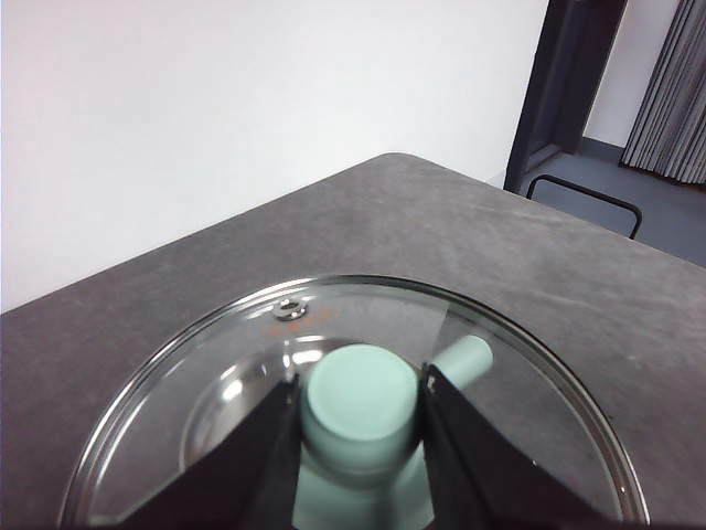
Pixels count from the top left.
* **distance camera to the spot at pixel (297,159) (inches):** 30.7
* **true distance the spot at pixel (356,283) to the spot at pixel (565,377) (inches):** 3.3
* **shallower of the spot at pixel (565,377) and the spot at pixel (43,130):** spot at pixel (565,377)
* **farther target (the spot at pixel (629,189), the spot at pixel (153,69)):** spot at pixel (629,189)
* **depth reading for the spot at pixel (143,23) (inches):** 20.3
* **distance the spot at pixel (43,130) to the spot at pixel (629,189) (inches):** 119.7
